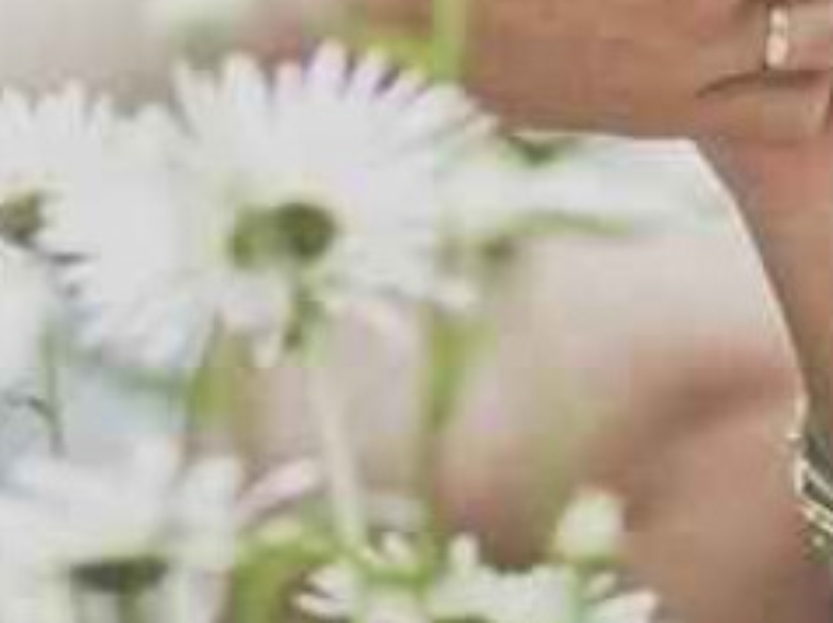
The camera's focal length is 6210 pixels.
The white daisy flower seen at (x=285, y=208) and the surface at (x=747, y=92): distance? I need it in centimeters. 48.9 cm
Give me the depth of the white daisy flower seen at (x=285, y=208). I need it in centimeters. 95.2 cm
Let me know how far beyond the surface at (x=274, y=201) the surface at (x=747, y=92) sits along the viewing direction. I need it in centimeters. 48.1 cm
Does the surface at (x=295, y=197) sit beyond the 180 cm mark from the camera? no
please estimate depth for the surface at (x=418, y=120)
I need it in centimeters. 98.0 cm
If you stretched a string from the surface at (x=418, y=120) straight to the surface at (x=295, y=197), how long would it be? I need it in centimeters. 3.4 cm
